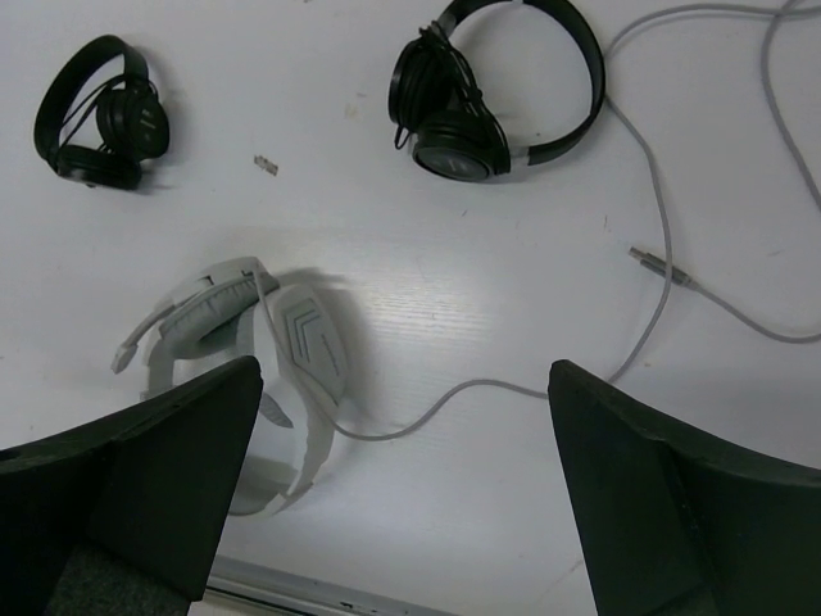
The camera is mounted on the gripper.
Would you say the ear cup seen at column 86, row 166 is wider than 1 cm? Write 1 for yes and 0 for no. 1
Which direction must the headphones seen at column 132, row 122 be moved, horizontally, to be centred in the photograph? Right
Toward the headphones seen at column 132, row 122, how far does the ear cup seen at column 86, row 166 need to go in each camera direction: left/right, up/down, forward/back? Right: 4.7 cm, up: 4.1 cm, back: 0.4 cm
